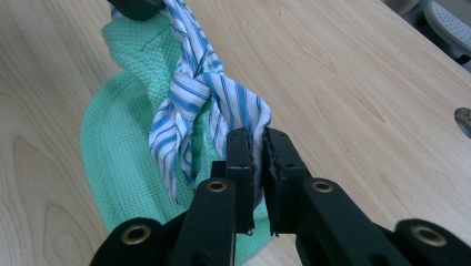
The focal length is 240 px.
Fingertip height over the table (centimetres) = 7.6
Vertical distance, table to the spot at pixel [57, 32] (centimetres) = 0.0
